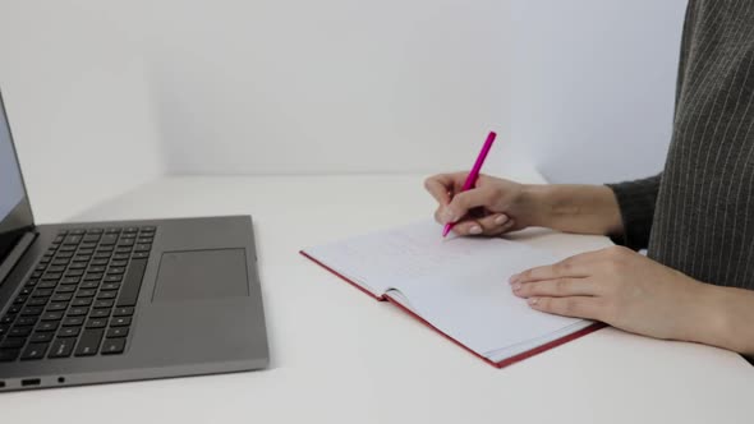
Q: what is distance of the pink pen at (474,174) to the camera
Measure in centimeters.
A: Looks like 113.3 cm.
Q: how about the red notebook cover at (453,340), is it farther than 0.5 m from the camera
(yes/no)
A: Yes
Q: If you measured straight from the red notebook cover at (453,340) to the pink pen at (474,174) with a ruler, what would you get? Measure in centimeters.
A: Approximately 27.1 cm.
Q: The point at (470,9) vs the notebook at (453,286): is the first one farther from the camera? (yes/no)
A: Yes
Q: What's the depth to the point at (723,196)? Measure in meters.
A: Roughly 1.002 m from the viewpoint.
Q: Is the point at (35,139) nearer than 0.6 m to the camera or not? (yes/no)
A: No
